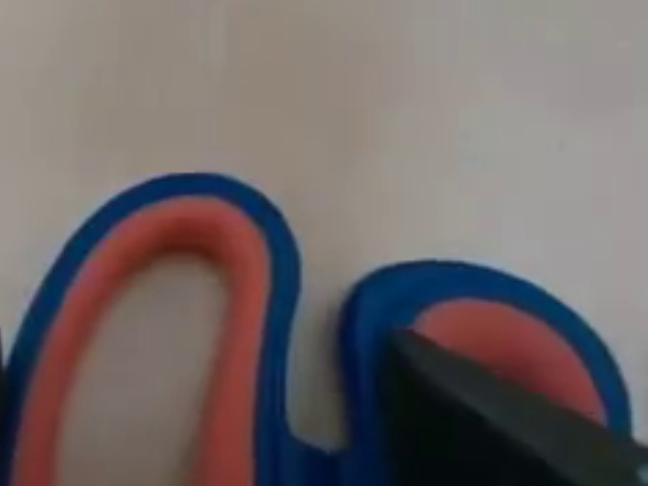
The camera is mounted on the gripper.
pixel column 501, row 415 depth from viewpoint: 88 mm
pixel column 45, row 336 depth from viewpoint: 94 mm
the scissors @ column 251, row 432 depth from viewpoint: 99 mm
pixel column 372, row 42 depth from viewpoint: 110 mm
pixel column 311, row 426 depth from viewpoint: 101 mm
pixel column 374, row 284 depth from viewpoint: 104 mm
